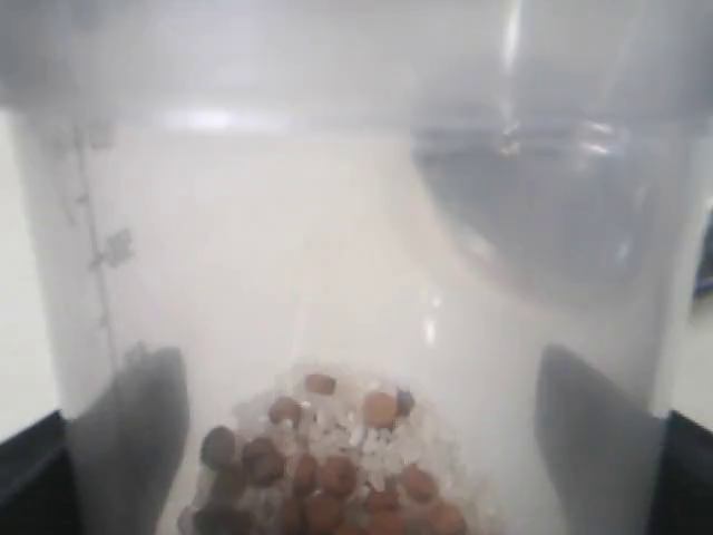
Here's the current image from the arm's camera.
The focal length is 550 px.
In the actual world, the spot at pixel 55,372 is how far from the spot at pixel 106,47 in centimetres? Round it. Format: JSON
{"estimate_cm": 18}
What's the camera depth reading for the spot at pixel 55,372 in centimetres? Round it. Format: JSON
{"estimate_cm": 30}
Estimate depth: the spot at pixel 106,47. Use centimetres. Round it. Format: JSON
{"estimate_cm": 31}
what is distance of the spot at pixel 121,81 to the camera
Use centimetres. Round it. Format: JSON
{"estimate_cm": 32}
